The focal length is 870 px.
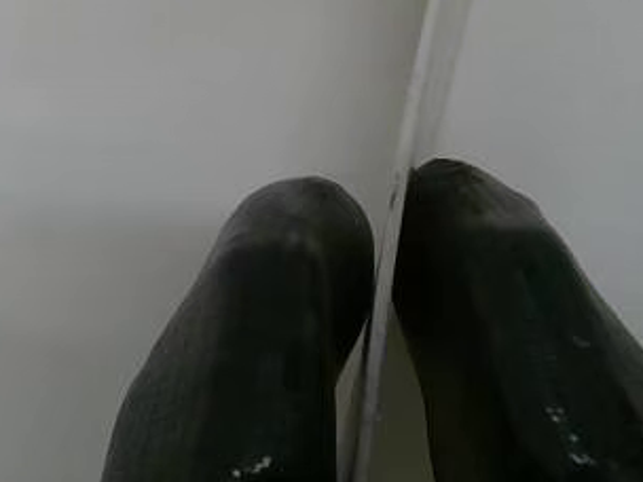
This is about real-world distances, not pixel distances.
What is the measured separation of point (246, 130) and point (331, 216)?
5.9 cm

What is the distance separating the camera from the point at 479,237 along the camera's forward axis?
0.076 m

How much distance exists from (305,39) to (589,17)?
0.045 meters

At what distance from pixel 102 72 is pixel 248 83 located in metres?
0.029

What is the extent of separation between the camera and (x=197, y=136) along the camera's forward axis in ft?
0.461

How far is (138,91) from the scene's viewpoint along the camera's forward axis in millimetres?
148

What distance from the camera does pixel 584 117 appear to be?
0.121m

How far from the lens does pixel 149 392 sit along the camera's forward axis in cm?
6.8

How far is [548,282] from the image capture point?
71 mm

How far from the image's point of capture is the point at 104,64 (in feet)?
0.505

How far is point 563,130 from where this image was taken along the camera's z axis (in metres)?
0.121

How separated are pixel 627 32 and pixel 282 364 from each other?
0.085 m

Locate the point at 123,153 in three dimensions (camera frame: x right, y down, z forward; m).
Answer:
(-0.033, -0.015, 0.143)

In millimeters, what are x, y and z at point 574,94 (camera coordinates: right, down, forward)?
(36, -21, 123)

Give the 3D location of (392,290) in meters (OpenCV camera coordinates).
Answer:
(0.007, 0.005, 0.093)

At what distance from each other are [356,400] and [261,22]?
0.258 ft

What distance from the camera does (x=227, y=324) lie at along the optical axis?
6.8cm
